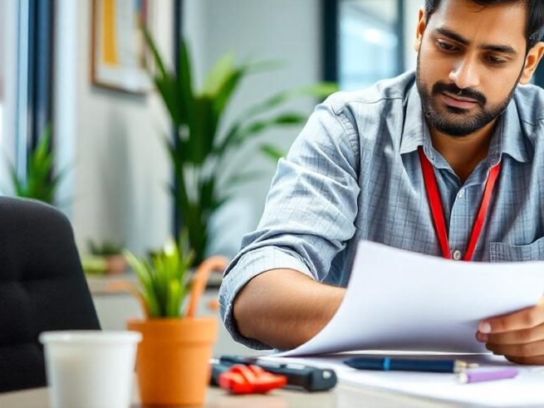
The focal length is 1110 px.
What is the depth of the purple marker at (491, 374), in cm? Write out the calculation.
Opposite edges: (458, 377), (517, 371)
True size parallel to the image plane ≈ 5.7 cm
Size in the image = sqrt((517 - 458)^2 + (377 - 371)^2) = 59 px
Depth = focal length * true size / size in the image = 1110 * 5.7 / 59 = 107.2 cm
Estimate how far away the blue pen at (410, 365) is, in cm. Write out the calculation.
Opposite edges: (344, 362), (473, 366)
True size parallel to the image plane ≈ 13.0 cm
Size in the image = sqrt((473 - 344)^2 + (366 - 362)^2) = 129 px
Depth = focal length * true size / size in the image = 1110 * 13.0 / 129 = 111.9 cm
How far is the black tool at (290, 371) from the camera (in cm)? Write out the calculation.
Opposite edges: (216, 365), (337, 382)
True size parallel to the image plane ≈ 10.9 cm
Size in the image = sqrt((337 - 216)^2 + (382 - 365)^2) = 122 px
Depth = focal length * true size / size in the image = 1110 * 10.9 / 122 = 99.2 cm
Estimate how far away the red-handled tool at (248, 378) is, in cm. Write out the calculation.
Opposite edges: (218, 379), (286, 379)
True size parallel to the image plane ≈ 6.0 cm
Size in the image = 286 - 218 = 68 px
Depth = focal length * true size / size in the image = 1110 * 6.0 / 68 = 97.9 cm
